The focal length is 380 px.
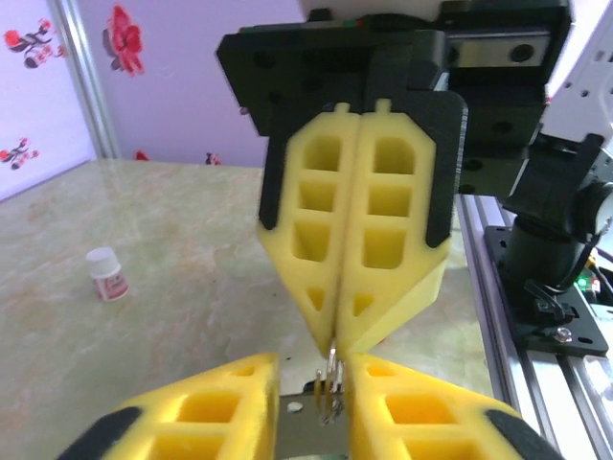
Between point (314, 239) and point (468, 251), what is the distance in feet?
1.30

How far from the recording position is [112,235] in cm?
50.3

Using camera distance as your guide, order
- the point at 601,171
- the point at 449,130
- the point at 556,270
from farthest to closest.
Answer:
the point at 556,270
the point at 601,171
the point at 449,130

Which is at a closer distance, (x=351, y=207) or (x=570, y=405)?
(x=351, y=207)

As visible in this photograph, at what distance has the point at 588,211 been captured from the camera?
297mm

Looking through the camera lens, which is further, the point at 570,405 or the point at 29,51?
the point at 29,51

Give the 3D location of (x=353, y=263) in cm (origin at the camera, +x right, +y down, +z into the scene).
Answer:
(1.2, 0.8, 9.4)

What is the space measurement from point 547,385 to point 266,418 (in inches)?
11.73

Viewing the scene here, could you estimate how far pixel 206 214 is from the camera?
1.809 feet

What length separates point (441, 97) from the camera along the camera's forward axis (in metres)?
0.09

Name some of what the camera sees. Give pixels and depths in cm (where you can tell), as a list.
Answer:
- keyring (332, 369)
- small white bottle (107, 273): 37.1 cm

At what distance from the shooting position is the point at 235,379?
2.96 inches

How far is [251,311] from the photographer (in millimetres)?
367

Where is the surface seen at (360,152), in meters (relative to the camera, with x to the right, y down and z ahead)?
(0.014, -0.020, 0.097)

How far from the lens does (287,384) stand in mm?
293

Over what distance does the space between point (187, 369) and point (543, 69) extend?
306 millimetres

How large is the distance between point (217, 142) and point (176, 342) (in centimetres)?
51.5

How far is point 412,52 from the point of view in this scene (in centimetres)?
9.9
